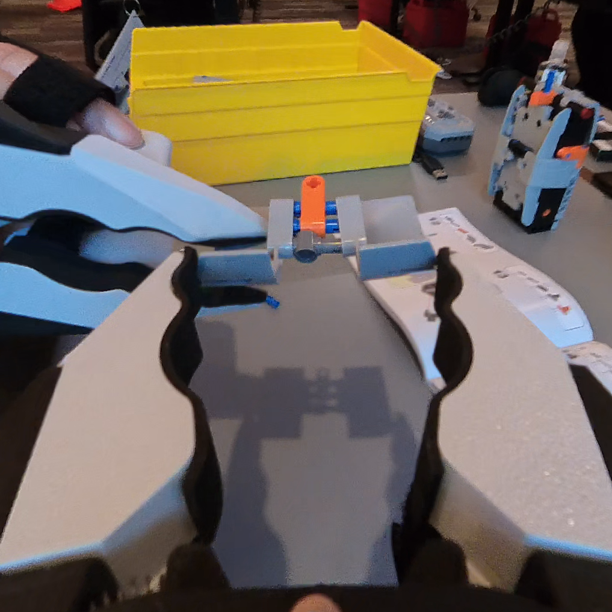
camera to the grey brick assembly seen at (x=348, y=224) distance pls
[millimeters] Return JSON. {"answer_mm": 152}
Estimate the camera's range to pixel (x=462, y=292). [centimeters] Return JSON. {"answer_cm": 10.9}
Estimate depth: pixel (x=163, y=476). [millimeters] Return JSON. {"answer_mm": 71}
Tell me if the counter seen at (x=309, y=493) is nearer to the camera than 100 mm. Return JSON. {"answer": false}
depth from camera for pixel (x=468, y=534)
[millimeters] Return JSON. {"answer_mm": 70}
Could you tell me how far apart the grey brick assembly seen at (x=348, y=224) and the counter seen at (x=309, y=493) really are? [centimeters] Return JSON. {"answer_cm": 15.0}
